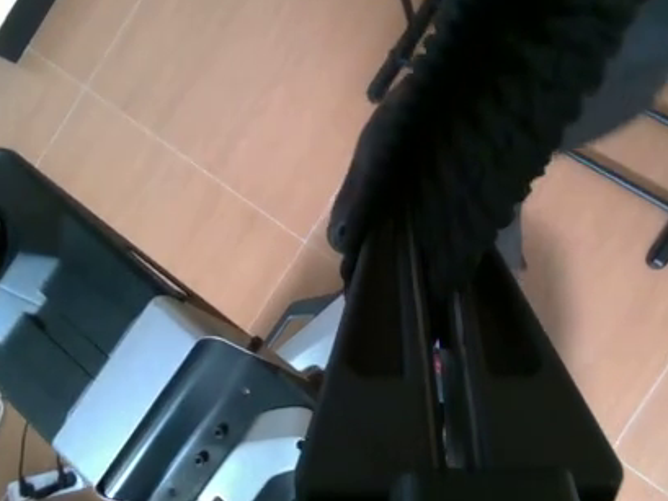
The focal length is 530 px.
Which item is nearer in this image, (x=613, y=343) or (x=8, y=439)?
(x=613, y=343)

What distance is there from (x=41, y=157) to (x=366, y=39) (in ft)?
3.308

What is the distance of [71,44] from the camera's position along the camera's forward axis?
1632 mm

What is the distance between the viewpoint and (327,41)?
138.5cm

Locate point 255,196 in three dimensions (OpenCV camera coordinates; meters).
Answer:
(-0.199, -0.139, 1.404)

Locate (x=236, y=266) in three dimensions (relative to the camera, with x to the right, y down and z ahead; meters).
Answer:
(-0.247, 0.043, 1.400)

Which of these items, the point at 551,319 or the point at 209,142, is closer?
the point at 551,319

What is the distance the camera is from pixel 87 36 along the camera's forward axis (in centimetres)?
161.6

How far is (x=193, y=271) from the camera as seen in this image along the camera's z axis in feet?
4.709

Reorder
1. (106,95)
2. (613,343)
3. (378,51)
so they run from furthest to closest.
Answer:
(106,95) → (378,51) → (613,343)

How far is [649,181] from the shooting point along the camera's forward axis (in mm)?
1108

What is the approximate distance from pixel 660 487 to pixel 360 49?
1.224 meters

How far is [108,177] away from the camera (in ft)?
5.069

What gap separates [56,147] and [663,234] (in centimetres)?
162.8

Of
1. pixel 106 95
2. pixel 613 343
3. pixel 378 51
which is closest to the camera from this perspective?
pixel 613 343

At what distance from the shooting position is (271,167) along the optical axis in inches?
55.08

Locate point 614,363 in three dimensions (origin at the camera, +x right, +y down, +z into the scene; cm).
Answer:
(61.2, 24.7, 110.5)

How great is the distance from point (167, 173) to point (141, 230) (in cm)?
17.1

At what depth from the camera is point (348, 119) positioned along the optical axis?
1346 millimetres

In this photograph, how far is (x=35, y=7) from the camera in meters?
1.614

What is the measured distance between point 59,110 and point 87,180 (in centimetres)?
24.6

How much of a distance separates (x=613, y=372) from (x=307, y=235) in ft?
2.542

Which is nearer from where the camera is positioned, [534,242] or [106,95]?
[534,242]
